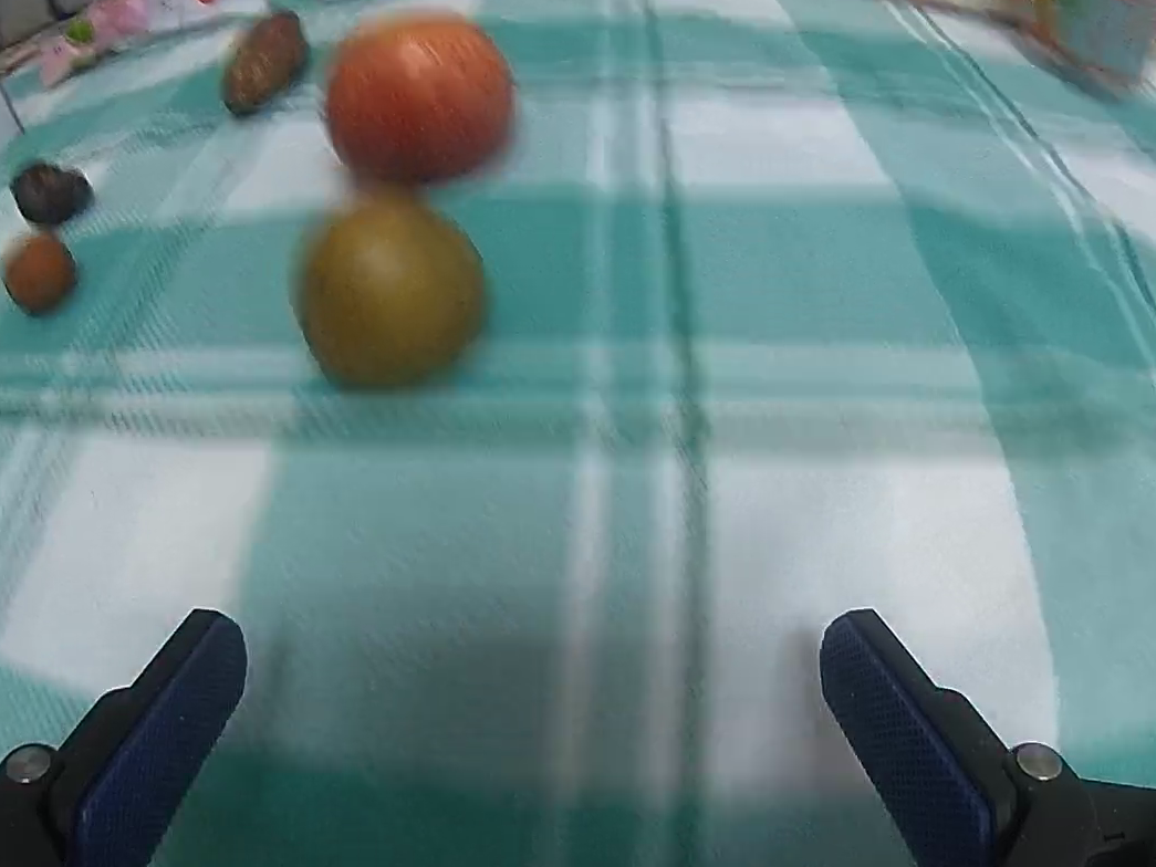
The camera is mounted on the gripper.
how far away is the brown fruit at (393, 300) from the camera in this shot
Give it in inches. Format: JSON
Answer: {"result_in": 5.7}
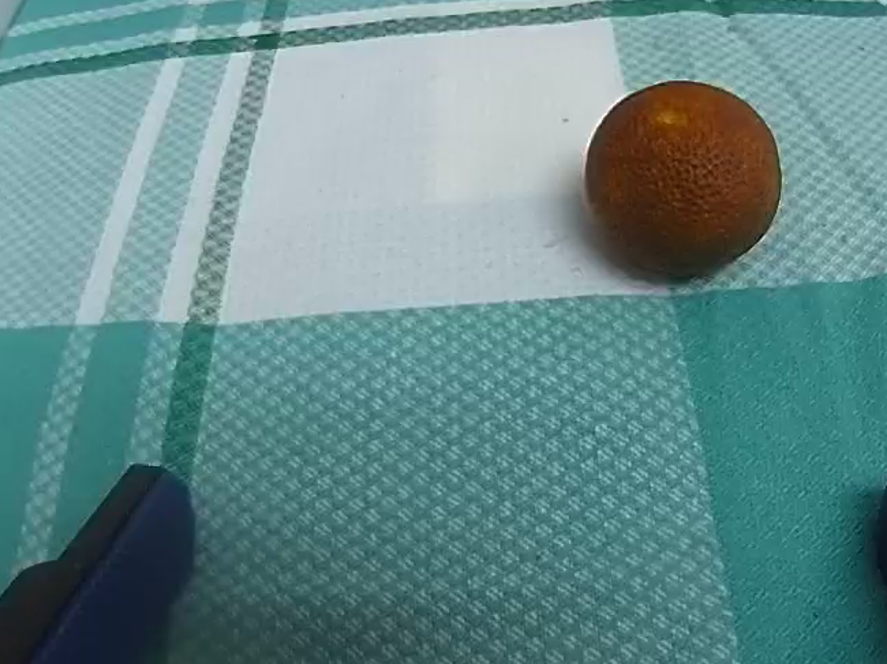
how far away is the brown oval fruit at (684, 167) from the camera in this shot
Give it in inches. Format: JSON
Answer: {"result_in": 4.9}
